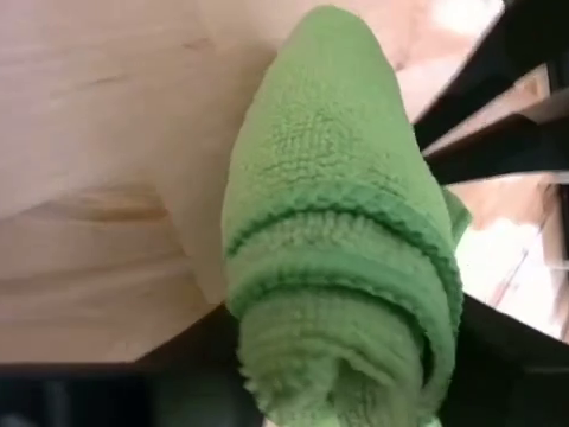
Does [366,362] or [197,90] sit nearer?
[366,362]

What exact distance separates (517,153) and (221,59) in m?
0.09

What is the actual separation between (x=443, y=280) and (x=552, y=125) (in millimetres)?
62

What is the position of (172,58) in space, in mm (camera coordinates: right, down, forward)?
(-31, -43, 110)

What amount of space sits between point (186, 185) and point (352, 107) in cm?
5.5

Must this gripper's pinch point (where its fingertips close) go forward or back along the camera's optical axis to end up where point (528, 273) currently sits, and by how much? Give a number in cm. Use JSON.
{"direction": "forward", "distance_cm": 21.8}

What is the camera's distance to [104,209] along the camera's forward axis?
9.9cm

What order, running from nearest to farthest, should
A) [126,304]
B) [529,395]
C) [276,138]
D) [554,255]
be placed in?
[529,395]
[276,138]
[126,304]
[554,255]

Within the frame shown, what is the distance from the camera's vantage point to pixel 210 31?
117 millimetres

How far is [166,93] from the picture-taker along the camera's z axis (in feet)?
0.36

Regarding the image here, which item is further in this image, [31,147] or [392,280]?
[31,147]

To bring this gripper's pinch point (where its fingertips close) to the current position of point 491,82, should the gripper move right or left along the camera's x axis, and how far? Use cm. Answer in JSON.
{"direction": "right", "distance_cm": 3.8}

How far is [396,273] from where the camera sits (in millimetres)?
63

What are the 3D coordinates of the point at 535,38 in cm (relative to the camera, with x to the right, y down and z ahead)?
(6.3, -4.4, 9.2)

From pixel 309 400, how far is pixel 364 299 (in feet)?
0.06

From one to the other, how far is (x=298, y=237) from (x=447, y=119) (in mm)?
73

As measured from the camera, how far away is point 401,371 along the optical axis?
0.06 meters

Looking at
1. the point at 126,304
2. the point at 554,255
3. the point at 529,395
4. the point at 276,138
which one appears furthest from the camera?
the point at 554,255

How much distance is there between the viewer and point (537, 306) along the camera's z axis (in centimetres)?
34.7

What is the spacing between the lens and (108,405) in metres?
0.04

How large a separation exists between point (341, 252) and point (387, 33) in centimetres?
15.2

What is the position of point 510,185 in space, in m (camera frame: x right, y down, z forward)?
(0.179, -0.022, 0.291)

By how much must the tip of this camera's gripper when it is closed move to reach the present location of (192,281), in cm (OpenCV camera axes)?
(-4.5, 0.1, 0.7)

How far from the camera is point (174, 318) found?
0.365 feet

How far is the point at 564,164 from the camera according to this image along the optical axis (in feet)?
0.33

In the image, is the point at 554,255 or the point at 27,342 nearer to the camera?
the point at 27,342

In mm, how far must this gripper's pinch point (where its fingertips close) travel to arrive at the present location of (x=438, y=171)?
47
